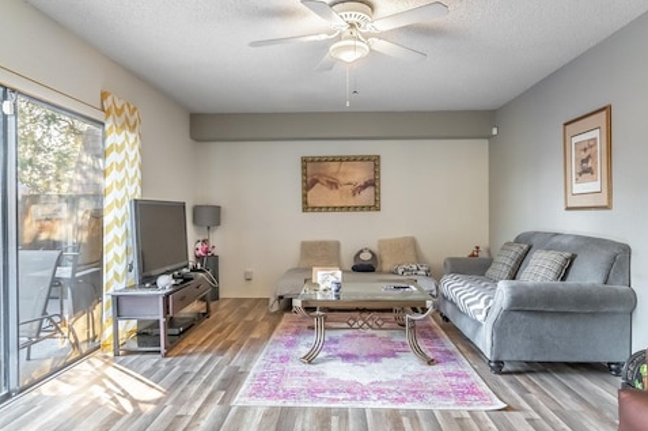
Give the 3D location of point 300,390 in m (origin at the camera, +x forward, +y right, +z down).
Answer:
(2.76, -0.16, 1.18)

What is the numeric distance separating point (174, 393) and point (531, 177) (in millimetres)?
4098

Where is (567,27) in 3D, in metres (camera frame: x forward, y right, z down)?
(3.06, 1.79, -1.38)

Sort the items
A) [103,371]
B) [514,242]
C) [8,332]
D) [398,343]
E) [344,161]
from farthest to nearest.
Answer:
[344,161], [514,242], [398,343], [103,371], [8,332]

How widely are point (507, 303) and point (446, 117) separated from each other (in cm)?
332

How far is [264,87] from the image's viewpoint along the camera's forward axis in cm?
446

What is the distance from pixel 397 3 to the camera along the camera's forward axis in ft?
8.69

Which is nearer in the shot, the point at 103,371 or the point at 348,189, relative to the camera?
the point at 103,371

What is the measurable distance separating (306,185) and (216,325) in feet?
7.67

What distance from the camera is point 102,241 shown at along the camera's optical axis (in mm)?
3575

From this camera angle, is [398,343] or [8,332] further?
[398,343]

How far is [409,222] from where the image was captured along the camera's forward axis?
5841 millimetres

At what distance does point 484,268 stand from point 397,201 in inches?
62.3

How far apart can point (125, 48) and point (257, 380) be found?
281 cm

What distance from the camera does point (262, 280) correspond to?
588 cm

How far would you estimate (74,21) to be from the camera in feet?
9.34

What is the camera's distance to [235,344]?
3745 millimetres

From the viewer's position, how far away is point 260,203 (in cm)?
587

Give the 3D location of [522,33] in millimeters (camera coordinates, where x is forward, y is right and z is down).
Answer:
(3145, 1502, -1381)

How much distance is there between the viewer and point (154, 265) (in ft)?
12.1

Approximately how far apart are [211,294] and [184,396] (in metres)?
2.98

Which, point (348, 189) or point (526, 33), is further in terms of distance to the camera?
point (348, 189)

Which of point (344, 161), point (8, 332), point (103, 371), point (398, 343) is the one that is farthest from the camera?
point (344, 161)
